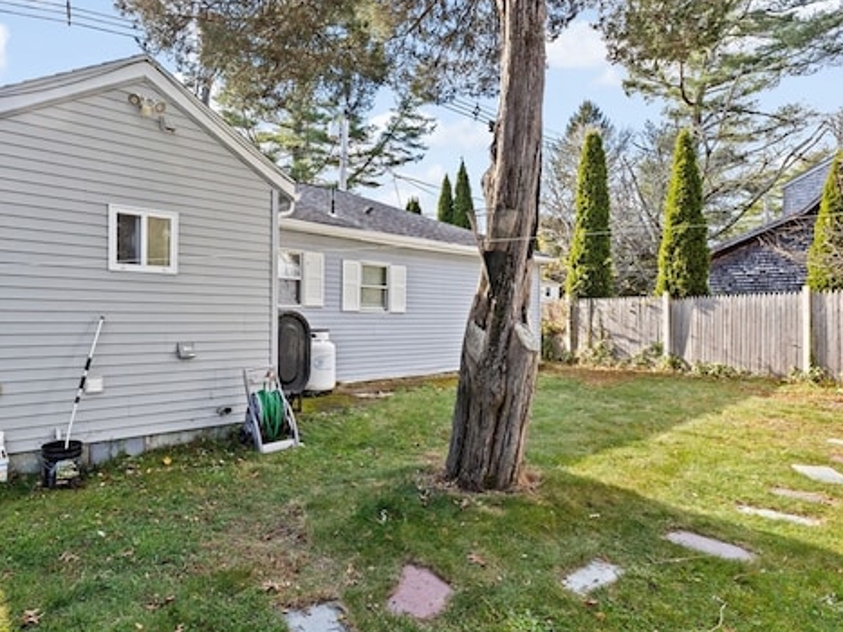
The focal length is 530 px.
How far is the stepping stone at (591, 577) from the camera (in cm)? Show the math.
Opposite edges: (566, 589), (616, 565)
True size ~ 31.1 cm
Size in the image = sqrt((616 - 566)**2 + (589 - 565)**2) = 55 px
Distance from the camera = focal length * true size / size in the image = 530 * 31.1 / 55 = 299.7 cm
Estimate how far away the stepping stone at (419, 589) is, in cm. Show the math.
Opposite edges: (395, 584), (446, 606)
True size ~ 28.7 cm
Size in the image = sqrt((446 - 395)**2 + (606 - 584)**2) = 56 px
Distance from the camera = focal length * true size / size in the image = 530 * 28.7 / 56 = 271.6 cm
